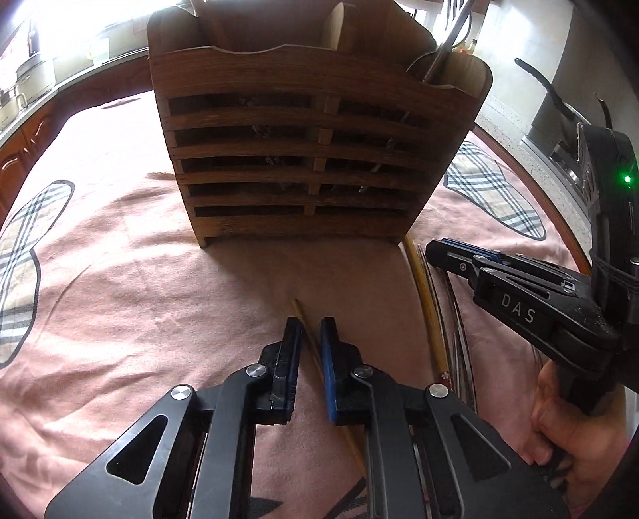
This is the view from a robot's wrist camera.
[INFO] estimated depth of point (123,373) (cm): 9.1
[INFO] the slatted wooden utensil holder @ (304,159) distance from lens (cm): 11.0
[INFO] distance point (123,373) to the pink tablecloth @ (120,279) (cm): 5.9
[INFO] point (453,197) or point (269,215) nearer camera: point (269,215)
